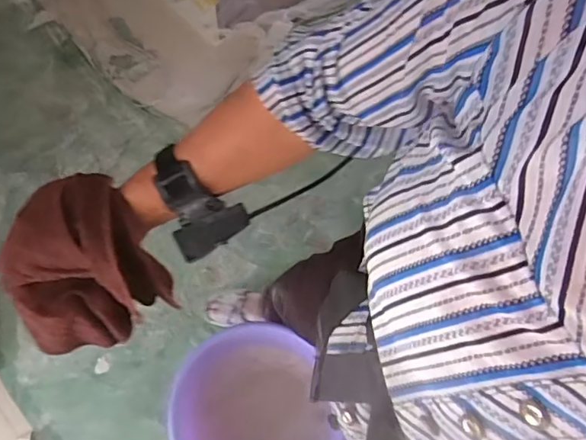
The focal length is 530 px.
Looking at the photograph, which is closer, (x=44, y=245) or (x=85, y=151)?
(x=44, y=245)

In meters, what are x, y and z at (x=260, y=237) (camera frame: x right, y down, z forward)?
(-0.086, 0.047, 1.423)

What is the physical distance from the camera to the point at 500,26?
21.7cm

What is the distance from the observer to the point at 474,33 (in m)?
0.237

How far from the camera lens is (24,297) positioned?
1.609ft

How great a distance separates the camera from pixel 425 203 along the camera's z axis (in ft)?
0.860

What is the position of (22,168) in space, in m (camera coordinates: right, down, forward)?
(-0.757, -0.145, 1.457)

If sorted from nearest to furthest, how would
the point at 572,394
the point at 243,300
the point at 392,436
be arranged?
the point at 572,394 < the point at 392,436 < the point at 243,300

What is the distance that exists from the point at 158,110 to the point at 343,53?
1.285m

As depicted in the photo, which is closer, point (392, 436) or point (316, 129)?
point (392, 436)

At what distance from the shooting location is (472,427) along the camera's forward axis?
9.70 inches

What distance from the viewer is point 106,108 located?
1.548 m

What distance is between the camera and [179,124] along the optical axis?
153.4 cm

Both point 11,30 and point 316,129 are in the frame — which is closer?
point 316,129

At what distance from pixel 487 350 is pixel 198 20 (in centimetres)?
157.2

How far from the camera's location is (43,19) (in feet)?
5.510

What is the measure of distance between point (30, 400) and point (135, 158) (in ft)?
2.192

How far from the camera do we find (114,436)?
4.100ft

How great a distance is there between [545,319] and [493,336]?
0.026 meters

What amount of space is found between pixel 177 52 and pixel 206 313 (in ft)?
2.769

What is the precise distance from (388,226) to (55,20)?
1.735 metres

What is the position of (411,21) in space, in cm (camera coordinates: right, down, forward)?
(6.4, -10.7, 28.3)

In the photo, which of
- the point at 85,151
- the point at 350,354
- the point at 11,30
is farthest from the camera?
the point at 11,30
